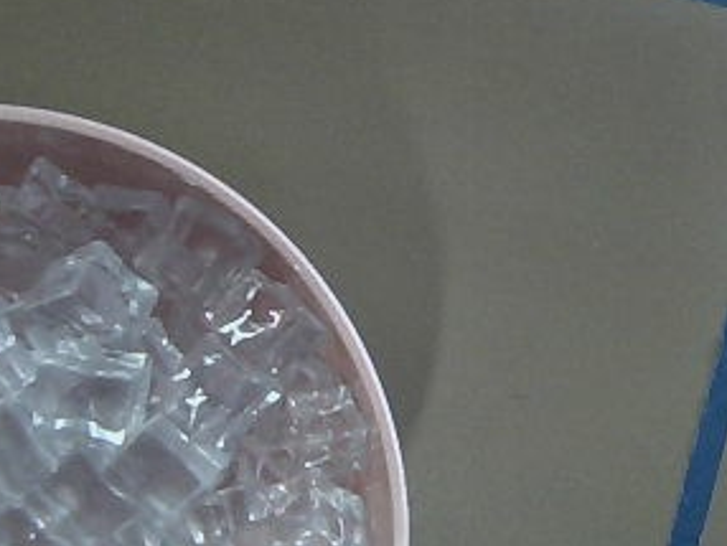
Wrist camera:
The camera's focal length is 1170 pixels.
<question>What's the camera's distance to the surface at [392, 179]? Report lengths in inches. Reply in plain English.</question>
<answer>The surface at [392, 179] is at a depth of 14.4in.</answer>
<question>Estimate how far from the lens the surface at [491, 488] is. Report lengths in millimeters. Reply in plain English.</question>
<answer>In this image, the depth of the surface at [491, 488] is roughly 373mm.</answer>
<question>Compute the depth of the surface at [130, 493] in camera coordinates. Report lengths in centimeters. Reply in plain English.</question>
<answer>The camera sees the surface at [130, 493] at a depth of 32.5cm.</answer>
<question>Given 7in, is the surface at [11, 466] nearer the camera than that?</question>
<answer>Nope</answer>
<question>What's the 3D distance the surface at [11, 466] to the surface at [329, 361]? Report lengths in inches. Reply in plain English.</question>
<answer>The real-world distance between the surface at [11, 466] and the surface at [329, 361] is approximately 3.4in.</answer>
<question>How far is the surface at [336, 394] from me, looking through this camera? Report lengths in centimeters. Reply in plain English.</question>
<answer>The estimated depth of the surface at [336, 394] from the camera is 32.2cm.</answer>
